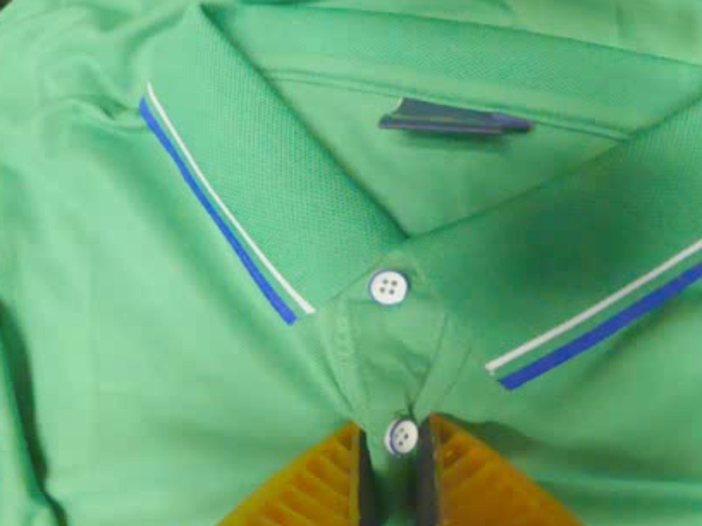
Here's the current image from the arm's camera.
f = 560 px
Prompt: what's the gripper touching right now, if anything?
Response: it looks like it has its fingers around the lower button area of the shirt.

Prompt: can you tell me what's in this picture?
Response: a green polo shirt with blue and white stripes on its collar is laid out under a gripper with orange-yellow ribbed fingers.

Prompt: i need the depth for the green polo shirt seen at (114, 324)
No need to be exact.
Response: about 16 cm

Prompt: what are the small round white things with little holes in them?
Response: they're buttons.

